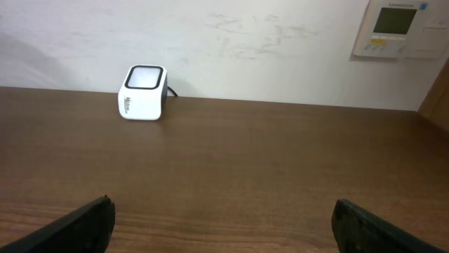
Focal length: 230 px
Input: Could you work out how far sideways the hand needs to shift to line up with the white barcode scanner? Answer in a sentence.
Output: Centering the tool tip on the white barcode scanner calls for a sideways translation of 17.0 cm to the left.
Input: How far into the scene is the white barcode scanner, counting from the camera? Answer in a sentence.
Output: In camera coordinates, the white barcode scanner has a depth of 47.7 cm.
